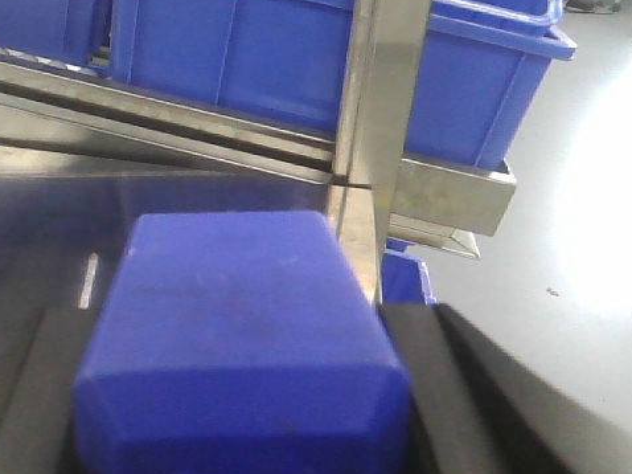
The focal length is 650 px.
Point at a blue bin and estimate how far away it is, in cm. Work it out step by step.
Position in the image: (241, 384)
Opposite edges: (83, 361), (398, 361)
Span in pixels = 398 - 83 = 315 px
True span ~ 3.9 cm
Distance from the camera = focal length * true span / span in pixels = 650 * 3.9 / 315 = 8.0 cm
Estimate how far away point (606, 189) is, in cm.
264.3
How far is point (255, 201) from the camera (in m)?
0.64
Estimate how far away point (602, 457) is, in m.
0.07
